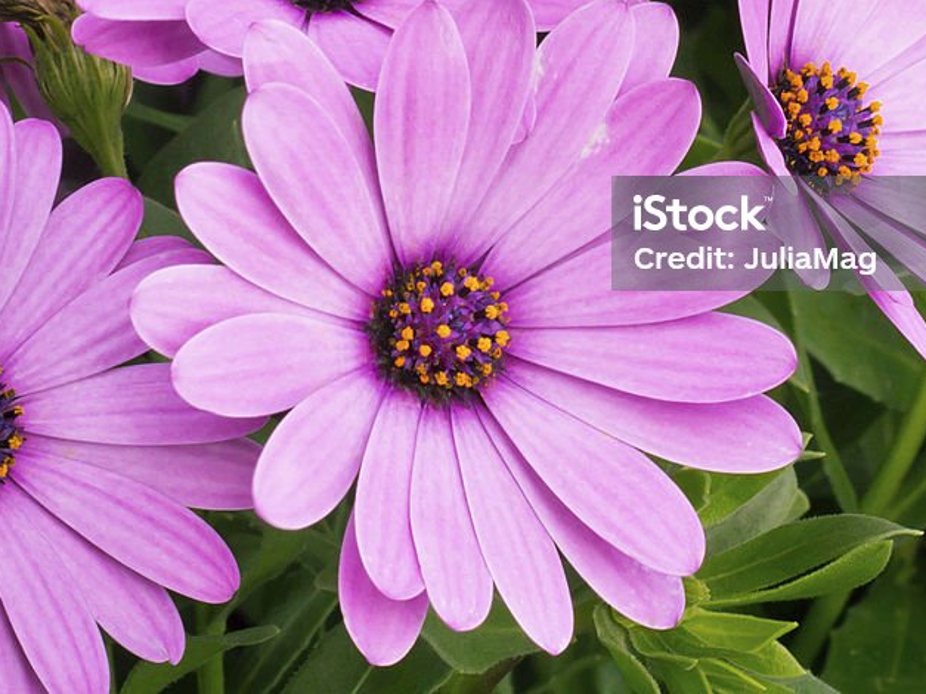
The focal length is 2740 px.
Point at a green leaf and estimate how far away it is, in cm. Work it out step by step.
Position in the image: (801, 560)
Edges: (705, 583), (917, 532)
Size in the image = sqrt((917 - 705)**2 + (583 - 532)**2) = 218 px
True size ~ 2.0 cm
Depth = focal length * true size / size in the image = 2740 * 2.0 / 218 = 25.1 cm
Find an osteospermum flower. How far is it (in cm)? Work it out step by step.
Position in the image: (468, 322)
Edges: (287, 27), (569, 635)
Size in the image = sqrt((569 - 287)**2 + (635 - 27)**2) = 670 px
True size ~ 5.6 cm
Depth = focal length * true size / size in the image = 2740 * 5.6 / 670 = 22.9 cm
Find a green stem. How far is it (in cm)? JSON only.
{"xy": [882, 496], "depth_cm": 31.0}
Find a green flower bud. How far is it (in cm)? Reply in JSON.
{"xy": [52, 52], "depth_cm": 24.9}
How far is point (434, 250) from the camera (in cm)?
23.9
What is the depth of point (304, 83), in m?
0.22
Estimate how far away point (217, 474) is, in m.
0.23
